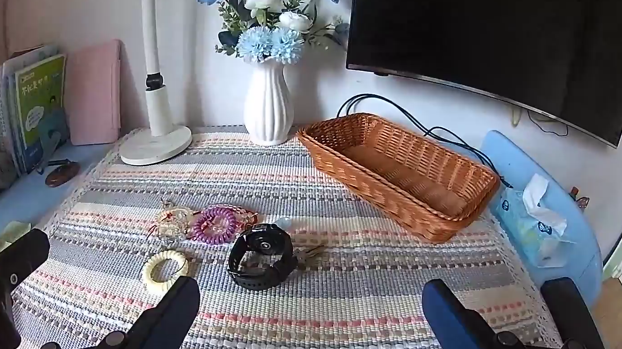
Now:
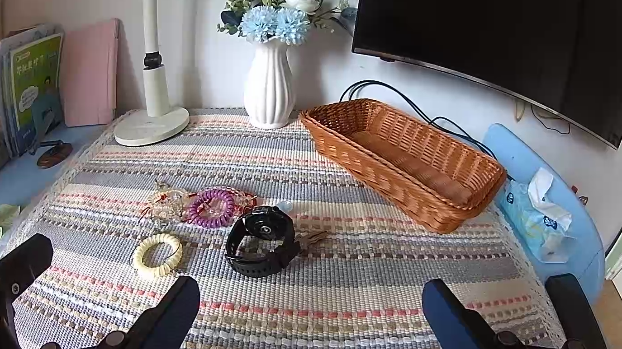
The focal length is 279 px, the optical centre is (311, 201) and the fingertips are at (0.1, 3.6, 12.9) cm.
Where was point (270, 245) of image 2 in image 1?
[270, 260]
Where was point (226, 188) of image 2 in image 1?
[228, 206]
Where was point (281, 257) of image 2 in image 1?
[279, 271]
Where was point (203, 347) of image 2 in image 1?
out of view
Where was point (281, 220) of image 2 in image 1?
[279, 236]
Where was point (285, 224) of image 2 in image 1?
[283, 240]
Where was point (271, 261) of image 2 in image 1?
[270, 275]
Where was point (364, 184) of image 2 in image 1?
[361, 198]
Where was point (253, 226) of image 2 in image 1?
[253, 243]
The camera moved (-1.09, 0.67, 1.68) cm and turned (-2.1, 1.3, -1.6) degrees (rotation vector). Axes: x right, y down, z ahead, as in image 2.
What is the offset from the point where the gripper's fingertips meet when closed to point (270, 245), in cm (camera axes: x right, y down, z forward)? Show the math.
Same point in image 1: (270, 260)
Lens distortion: small
With the camera's turn undone = (270, 260) rotated by (2.1, -1.3, 1.6) degrees = (262, 248)
Shift in x = 262 − 270 = -8 px, too small to triangulate
Estimated depth ≈ 28.4 cm
Right of the camera = (x − centre x) × depth / focal length = (270 − 311) × 28.4 / 279 = -4.2 cm
Down from the camera = (y − centre y) × depth / focal length = (245 − 201) × 28.4 / 279 = 4.5 cm
From the fingertips = (right, down, depth) − fingertips = (-4.2, 4.5, 28.4) − (0.1, 3.6, 12.9) = (-4.3, 0.9, 15.5) cm
Would closing now pinch that exact spot? no
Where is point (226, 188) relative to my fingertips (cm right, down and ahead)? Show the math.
Same point in image 1: (228, 206)
Lens distortion: small
With the camera's turn undone = (228, 206) rotated by (2.1, -1.3, 1.6) degrees = (221, 193)
Shift in x = 221 − 226 = -5 px, too small to triangulate
Estimated depth ≈ 33.6 cm
Right of the camera ≈ -10.6 cm
Down from the camera ≈ -1.7 cm
From the fingertips = (right, down, depth) − fingertips = (-10.6, -1.7, 33.6) − (0.1, 3.6, 12.9) = (-10.7, -5.3, 20.7) cm
Would closing now pinch that exact spot? no
